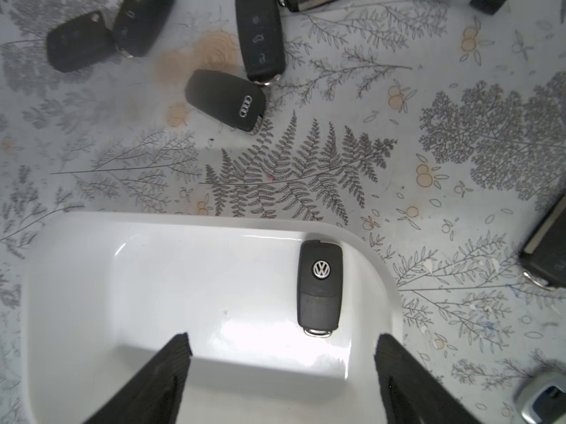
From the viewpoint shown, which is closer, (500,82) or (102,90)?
(500,82)

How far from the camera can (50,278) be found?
6.76 inches

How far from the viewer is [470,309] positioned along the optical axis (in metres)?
0.180

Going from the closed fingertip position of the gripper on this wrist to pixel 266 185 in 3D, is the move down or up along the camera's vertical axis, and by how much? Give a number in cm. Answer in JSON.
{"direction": "up", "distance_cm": 7.1}

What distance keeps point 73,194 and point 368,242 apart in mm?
279

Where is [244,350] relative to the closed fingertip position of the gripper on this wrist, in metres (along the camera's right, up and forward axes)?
(-0.033, -0.061, 0.110)

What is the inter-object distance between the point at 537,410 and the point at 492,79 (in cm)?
21.9

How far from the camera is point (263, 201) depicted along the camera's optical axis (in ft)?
0.663

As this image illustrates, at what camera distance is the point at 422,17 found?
7.06 inches

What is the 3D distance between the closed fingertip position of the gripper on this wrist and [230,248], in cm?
12.0

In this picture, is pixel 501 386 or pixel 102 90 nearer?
pixel 501 386

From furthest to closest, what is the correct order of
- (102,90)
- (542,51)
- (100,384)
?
(102,90), (100,384), (542,51)

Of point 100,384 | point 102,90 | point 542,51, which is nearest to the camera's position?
point 542,51

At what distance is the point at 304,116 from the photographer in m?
0.195

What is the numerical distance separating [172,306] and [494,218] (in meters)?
0.270

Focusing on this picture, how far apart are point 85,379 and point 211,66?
10.43 inches

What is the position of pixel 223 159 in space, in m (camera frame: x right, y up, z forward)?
(-0.051, 0.042, 0.207)

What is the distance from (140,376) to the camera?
70 millimetres

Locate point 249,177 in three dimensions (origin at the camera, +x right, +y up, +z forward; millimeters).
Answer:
(-28, 27, 203)

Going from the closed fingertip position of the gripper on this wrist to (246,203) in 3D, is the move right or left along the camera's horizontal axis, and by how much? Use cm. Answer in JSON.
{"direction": "left", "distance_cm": 3.2}

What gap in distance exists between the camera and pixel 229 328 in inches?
8.12

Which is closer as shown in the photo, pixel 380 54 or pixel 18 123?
pixel 380 54

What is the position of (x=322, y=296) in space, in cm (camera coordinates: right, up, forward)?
(2.9, -5.9, 17.6)

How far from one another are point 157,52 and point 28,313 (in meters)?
0.216

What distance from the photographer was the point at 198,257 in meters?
0.209

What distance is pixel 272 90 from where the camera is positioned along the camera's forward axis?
0.199 metres

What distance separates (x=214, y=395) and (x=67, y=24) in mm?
331
